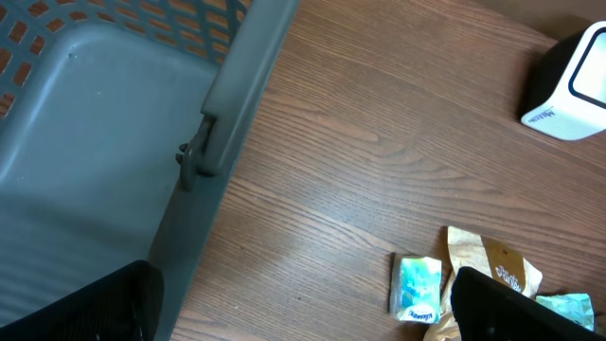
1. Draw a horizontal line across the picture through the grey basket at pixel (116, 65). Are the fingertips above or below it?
Below
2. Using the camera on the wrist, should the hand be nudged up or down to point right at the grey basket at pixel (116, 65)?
Up
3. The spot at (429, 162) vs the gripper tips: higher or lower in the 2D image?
Higher
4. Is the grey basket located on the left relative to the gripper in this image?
Yes
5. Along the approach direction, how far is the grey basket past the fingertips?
295 millimetres
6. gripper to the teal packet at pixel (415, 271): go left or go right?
Right
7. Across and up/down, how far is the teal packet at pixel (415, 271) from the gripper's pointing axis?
Right by 129 millimetres, then down by 187 millimetres
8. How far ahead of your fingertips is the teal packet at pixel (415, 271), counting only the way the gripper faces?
197 millimetres
